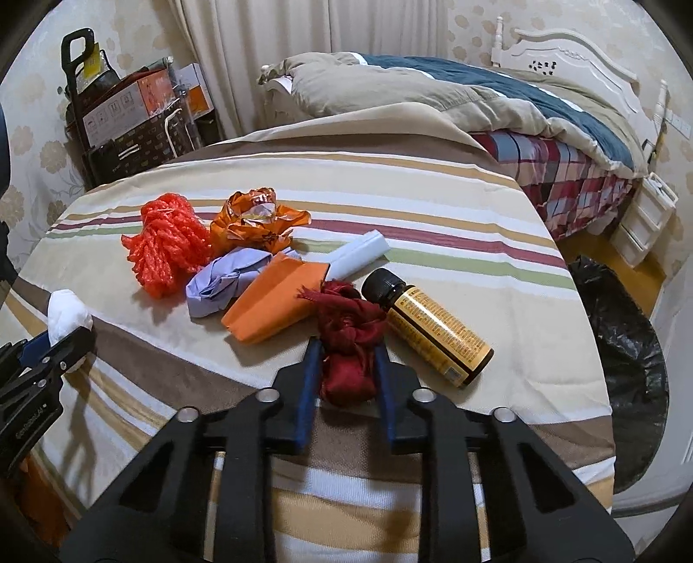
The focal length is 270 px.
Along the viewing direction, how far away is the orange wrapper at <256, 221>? About 0.15 m
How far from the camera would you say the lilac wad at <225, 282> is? About 0.13 m
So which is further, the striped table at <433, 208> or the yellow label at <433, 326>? The striped table
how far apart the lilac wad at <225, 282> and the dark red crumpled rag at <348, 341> About 0.07 m
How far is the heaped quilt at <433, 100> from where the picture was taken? About 0.31 m
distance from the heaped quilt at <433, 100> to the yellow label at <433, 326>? About 0.36 m
